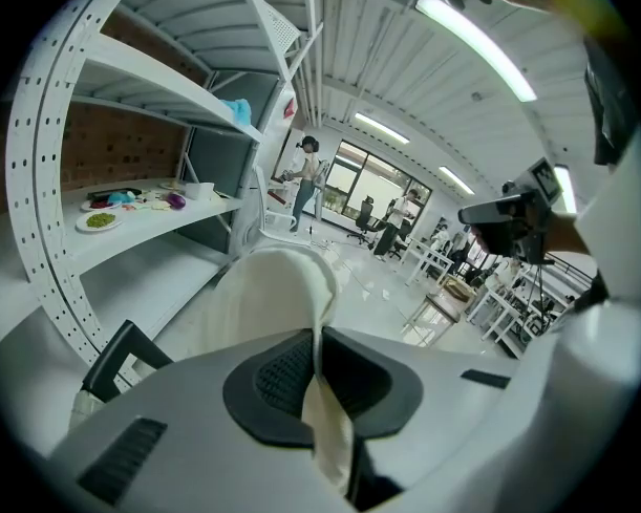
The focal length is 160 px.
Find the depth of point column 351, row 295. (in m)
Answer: 1.650 metres
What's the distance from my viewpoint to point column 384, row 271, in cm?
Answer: 287.1 centimetres
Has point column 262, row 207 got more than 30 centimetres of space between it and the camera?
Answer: Yes
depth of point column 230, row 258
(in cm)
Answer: 105.9 centimetres
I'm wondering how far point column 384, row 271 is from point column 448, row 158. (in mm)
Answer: 3062 millimetres
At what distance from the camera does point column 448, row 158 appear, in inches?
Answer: 106.6 inches
